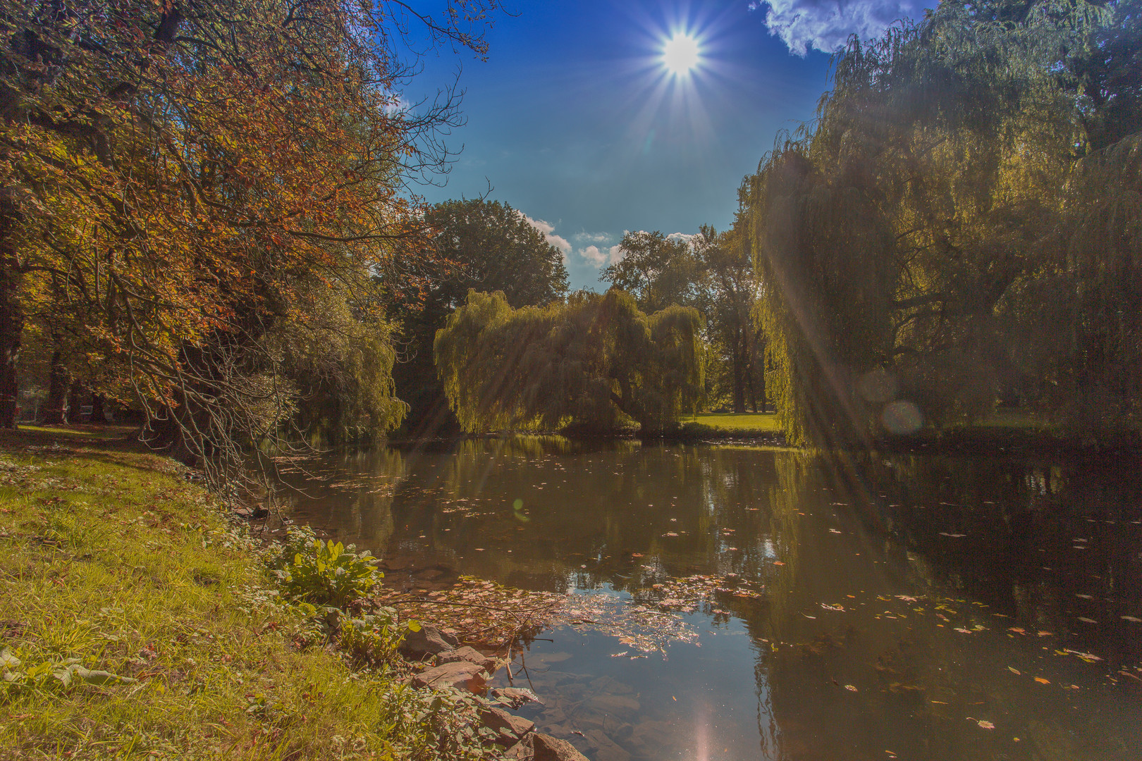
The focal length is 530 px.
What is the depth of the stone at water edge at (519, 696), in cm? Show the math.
Endpoints: (491, 696), (537, 696)
Real size ≈ 29.5 cm
Size in pixels = 537 - 491 = 46 px
Depth = focal length × real size / size in pixels = 530 × 29.5 / 46 = 339.9 cm
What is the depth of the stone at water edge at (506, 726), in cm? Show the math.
Endpoints: (479, 708), (534, 730)
Real size ≈ 31.3 cm
Size in pixels = √((534 - 479)² + (730 - 708)²) = 59 px
Depth = focal length × real size / size in pixels = 530 × 31.3 / 59 = 281.2 cm
